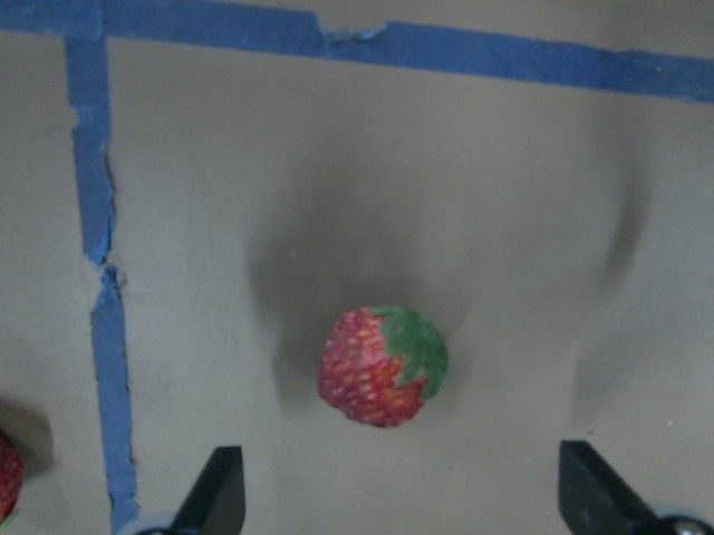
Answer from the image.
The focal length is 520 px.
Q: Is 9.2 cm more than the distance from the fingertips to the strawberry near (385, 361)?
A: Yes.
